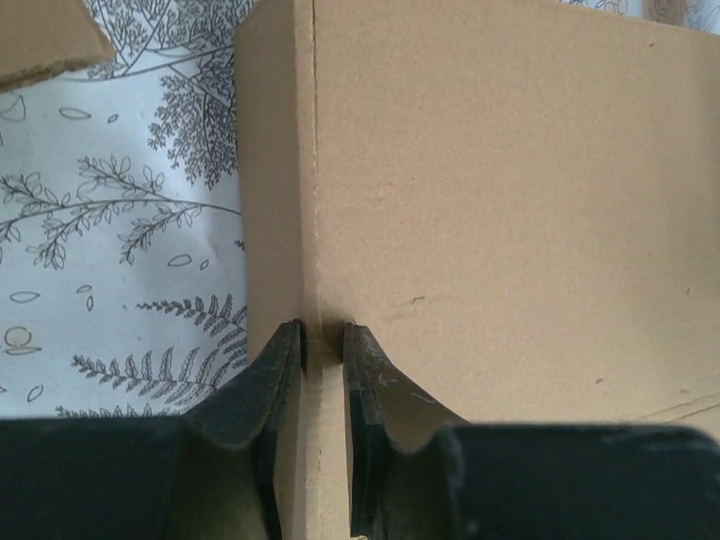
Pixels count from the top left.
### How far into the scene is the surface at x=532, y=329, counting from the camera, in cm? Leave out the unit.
18.5

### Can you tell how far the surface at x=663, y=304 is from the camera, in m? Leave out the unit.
0.225

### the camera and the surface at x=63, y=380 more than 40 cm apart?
No

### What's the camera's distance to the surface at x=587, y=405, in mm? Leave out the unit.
210

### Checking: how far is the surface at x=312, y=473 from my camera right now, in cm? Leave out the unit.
14.9

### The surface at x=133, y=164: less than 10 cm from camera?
No

